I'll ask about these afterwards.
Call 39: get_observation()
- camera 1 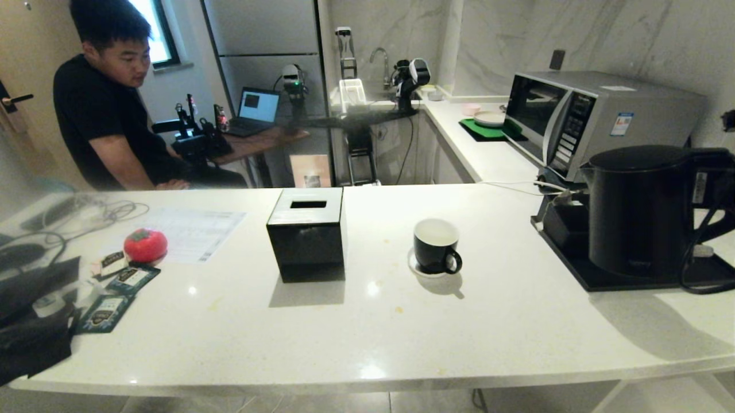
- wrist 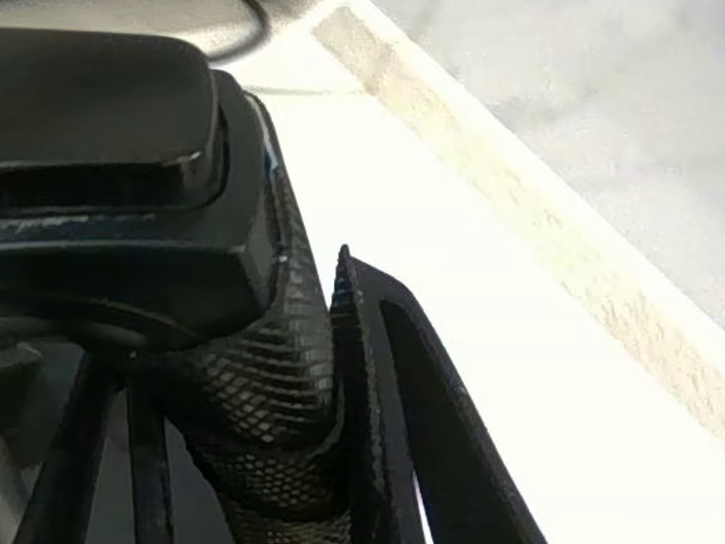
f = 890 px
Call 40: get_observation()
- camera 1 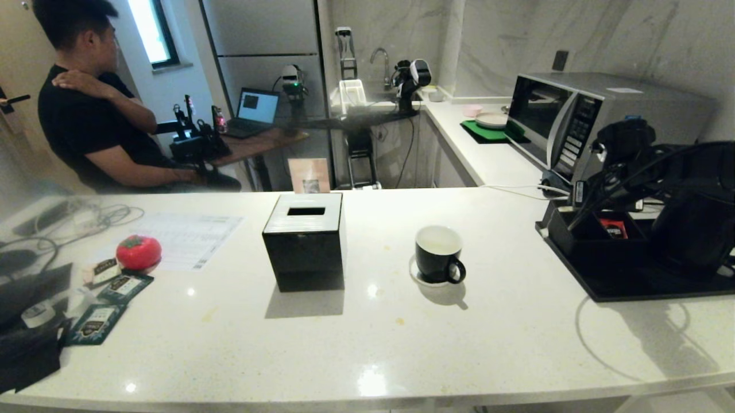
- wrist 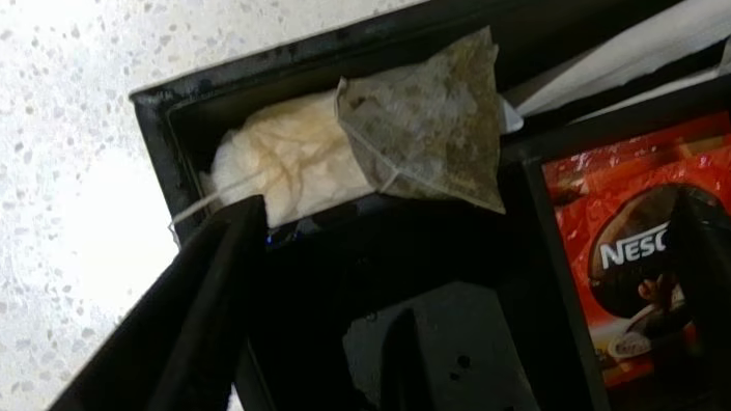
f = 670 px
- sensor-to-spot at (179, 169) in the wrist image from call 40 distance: 14.4 centimetres
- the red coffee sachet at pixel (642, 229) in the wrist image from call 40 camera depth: 18.3 centimetres
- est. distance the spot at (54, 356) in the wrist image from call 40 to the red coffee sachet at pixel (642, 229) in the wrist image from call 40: 18.7 centimetres
